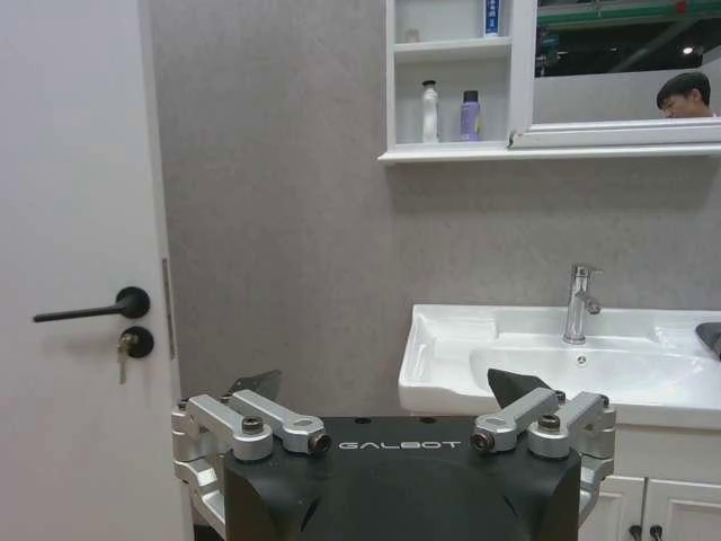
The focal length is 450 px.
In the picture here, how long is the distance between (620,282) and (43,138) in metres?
1.23

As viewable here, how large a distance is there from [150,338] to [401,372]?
1.359ft

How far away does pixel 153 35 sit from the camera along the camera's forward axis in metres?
1.07

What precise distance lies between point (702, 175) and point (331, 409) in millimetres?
1117

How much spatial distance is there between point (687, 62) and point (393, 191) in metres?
0.69

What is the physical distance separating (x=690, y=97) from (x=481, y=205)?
1.593 feet

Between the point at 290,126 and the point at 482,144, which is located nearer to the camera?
the point at 482,144

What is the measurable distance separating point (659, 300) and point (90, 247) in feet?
4.06

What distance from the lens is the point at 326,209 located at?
1.19 metres

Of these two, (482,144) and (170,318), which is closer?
(170,318)

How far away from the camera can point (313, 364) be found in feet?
4.16

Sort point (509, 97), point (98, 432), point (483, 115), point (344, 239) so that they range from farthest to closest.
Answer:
point (344, 239) → point (483, 115) → point (509, 97) → point (98, 432)

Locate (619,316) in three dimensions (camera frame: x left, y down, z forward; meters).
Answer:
(-0.637, 0.097, 1.093)

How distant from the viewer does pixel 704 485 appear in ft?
2.28

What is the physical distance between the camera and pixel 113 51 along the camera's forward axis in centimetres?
62.4

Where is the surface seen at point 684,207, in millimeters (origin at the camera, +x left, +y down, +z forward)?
(-773, -166, 1053)

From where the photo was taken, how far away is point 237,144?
1.20 meters

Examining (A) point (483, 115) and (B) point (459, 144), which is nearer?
(B) point (459, 144)

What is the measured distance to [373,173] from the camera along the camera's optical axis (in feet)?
3.78

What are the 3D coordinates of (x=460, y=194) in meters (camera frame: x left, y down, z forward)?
(-0.249, -0.210, 1.127)

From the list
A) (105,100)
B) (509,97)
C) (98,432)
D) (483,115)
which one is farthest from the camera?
(483,115)

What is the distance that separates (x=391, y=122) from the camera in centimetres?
102.0

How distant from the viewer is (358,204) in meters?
1.17
